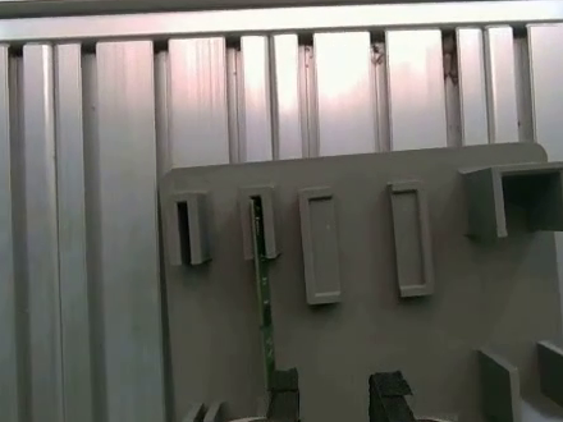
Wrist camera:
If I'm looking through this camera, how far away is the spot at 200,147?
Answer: 27.6 cm
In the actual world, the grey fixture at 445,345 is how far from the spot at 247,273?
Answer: 11.1 cm
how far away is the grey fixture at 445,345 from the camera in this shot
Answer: 26.4 cm
